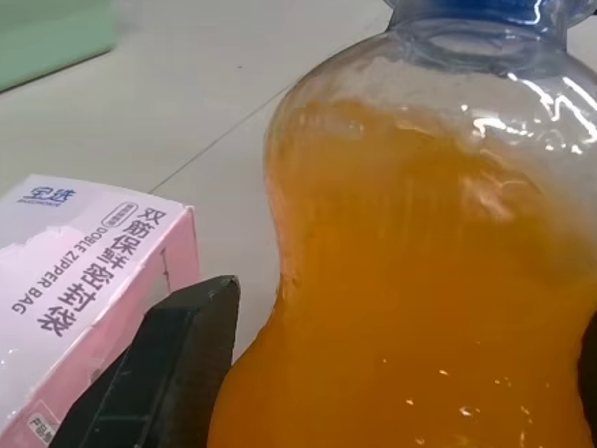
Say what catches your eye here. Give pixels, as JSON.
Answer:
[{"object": "bottle", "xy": [438, 342]}]

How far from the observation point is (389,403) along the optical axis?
6.4 centimetres

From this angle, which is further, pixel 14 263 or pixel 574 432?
pixel 14 263

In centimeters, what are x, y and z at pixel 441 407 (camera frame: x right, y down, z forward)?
(1.8, 2.3, 6.4)

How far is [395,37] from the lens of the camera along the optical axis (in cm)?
7.4

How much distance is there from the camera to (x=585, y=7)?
7.3cm

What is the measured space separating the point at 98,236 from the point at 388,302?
11.9cm

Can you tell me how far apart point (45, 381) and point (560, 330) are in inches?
4.32

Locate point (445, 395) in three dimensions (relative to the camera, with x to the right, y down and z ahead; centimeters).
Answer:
(1.8, 2.1, 6.4)

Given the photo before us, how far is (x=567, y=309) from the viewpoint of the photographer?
6.8cm

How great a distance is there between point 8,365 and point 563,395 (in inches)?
4.48

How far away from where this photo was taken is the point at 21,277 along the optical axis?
14.4cm

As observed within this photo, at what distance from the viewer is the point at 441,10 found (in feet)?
0.231

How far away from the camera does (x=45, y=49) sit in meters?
0.411

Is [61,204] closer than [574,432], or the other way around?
[574,432]

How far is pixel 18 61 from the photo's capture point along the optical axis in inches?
15.51

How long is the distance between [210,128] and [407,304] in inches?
11.27
